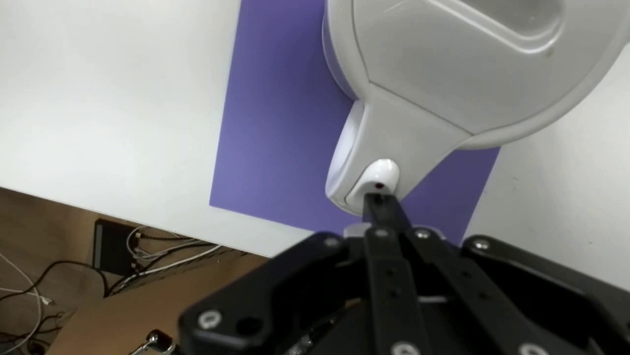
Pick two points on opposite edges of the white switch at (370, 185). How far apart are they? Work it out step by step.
Actual span ≈ 3.2 cm
Edges: (345, 201), (399, 168)
Span in pixels = √((399 - 345)² + (201 - 168)²) = 63 px
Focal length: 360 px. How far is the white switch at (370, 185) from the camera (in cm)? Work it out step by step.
Distance = focal length · actual span / span in pixels = 360 · 3.2 / 63 = 18.3 cm
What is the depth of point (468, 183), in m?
0.348
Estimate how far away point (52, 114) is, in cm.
34.7
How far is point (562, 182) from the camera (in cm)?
34.4
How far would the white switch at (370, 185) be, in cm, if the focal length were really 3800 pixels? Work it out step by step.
Distance = focal length · actual span / span in pixels = 3800 · 3.2 / 63 = 193.0 cm
